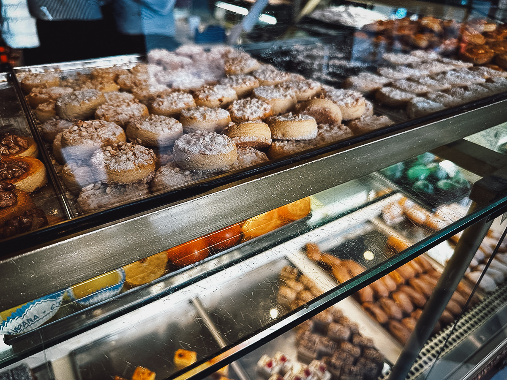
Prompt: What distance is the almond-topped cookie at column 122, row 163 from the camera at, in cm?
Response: 41.4 cm

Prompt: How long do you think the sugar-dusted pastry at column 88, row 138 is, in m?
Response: 0.068 m

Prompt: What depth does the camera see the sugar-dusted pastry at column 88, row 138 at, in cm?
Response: 44.8 cm

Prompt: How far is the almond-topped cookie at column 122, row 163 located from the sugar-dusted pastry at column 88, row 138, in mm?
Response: 60 mm

